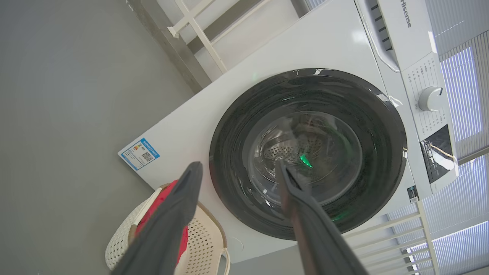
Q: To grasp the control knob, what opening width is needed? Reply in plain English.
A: Maybe 50mm.
